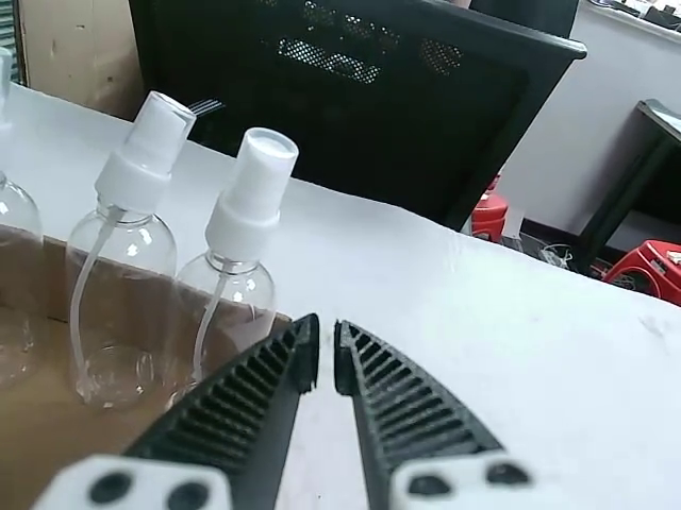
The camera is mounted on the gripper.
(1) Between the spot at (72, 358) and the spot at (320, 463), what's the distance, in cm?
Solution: 13.3
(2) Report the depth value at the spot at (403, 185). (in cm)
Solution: 61.6
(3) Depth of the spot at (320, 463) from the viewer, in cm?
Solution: 25.1
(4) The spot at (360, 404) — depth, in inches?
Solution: 4.1
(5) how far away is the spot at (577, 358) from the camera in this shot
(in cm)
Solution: 38.6
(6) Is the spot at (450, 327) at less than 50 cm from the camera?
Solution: Yes.
